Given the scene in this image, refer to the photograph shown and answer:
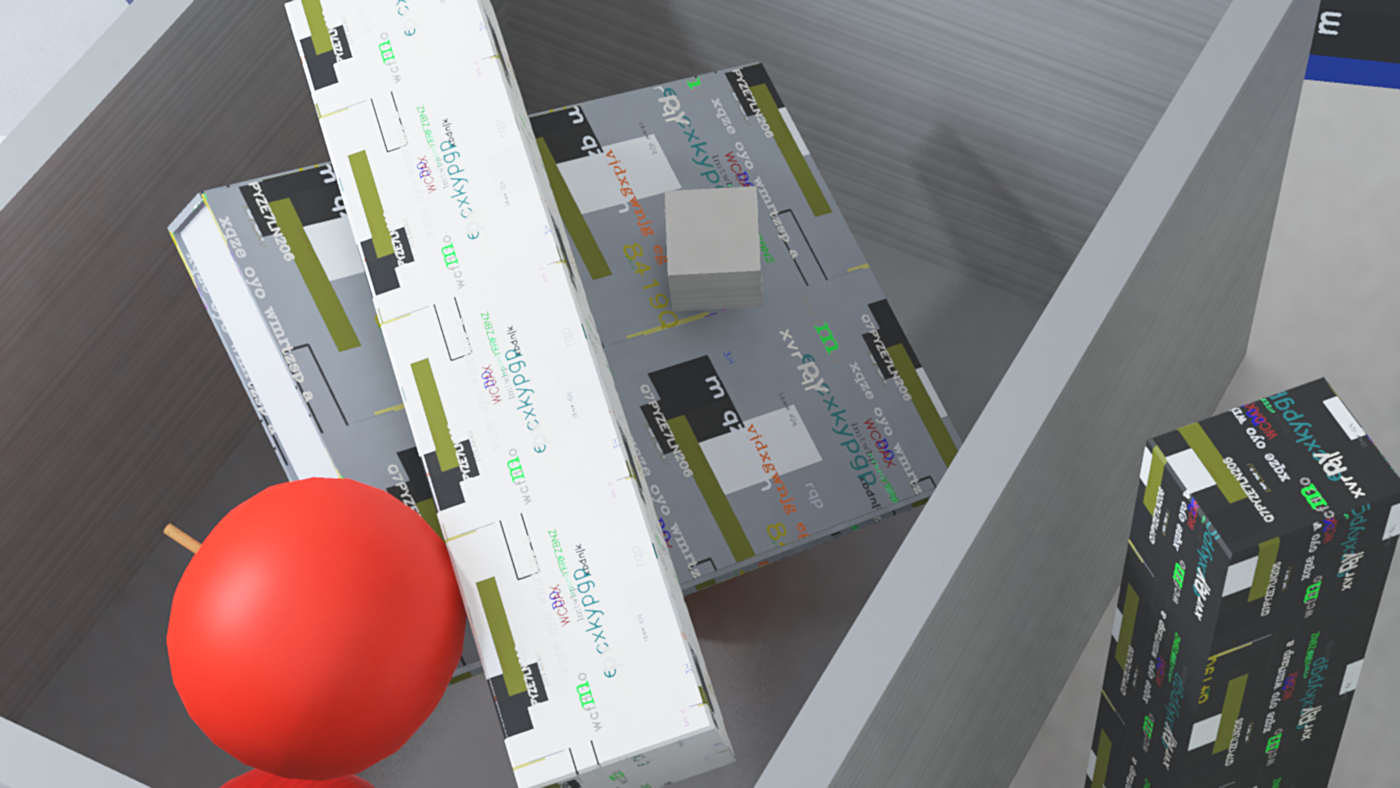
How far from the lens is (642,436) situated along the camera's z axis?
2.630ft

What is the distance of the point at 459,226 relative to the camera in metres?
0.73

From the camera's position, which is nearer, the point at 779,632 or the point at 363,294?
the point at 363,294

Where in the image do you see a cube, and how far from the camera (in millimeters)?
[713, 248], 806 millimeters

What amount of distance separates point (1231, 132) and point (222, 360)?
291 millimetres

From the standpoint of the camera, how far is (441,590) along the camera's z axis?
0.70 metres

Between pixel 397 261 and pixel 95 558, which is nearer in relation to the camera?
pixel 397 261

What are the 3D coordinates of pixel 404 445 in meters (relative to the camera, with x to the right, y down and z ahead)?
(-0.070, 0.012, 0.760)

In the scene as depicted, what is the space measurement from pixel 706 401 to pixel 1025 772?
14.1 cm

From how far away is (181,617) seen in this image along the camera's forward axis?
0.69 m

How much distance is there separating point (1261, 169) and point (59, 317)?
1.057ft

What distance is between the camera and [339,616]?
67.8cm

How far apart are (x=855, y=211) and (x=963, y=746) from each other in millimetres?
247

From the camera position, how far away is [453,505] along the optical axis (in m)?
0.71

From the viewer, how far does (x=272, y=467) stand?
92.8 cm

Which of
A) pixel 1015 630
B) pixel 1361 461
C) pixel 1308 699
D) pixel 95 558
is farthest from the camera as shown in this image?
pixel 95 558

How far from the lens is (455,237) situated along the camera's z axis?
726 mm

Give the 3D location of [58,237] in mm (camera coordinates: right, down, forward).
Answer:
(-159, -39, 794)
